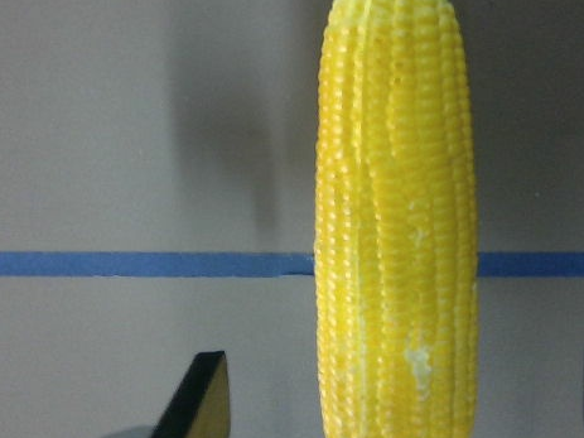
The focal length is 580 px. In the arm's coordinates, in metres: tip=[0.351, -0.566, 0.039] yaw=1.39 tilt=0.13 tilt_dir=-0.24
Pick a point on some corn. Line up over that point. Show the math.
Corn: pixel (396, 211)
Where the gripper would land: (400, 348)
Offset right in the image ~ -0.001 m
Offset up in the image ~ 0.040 m
Image right, in the arm's axes = (cos(yaw), sin(yaw)) = (cos(1.39), sin(1.39)) = (0.180, 0.984)
Image up, in the arm's axes = (-sin(yaw), cos(yaw)) = (-0.984, 0.180)
Move = offset right * image right + offset up * image up = -0.001 * (0.180, 0.984) + 0.040 * (-0.984, 0.180) = (-0.040, 0.006) m
New position = tip + move = (0.351, -0.566) + (-0.040, 0.006) = (0.311, -0.560) m
Distance to move = sqrt((-0.040)**2 + 0.006**2) = 0.040 m
Lined up before moving (within 0.02 m)? 0.040 >= 0.02, so no
